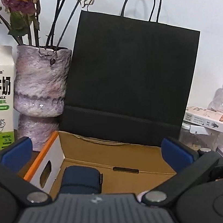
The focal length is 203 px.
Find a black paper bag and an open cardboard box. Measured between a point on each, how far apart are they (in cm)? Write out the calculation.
Black paper bag: at (131, 81), depth ~ 40.3 cm
Open cardboard box: at (114, 161), depth ~ 42.3 cm
Offset across the image ~ 17.7 cm
Depth offset = 42.3 - 40.3 = 2.0 cm
Straight-line distance = sqrt(offset across the image**2 + depth offset**2) = sqrt(17.7**2 + 2.0**2) = 17.8 cm
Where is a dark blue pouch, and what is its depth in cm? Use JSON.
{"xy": [81, 181], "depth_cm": 32.4}
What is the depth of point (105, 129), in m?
0.422
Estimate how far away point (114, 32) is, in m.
0.393
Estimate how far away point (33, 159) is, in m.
0.409
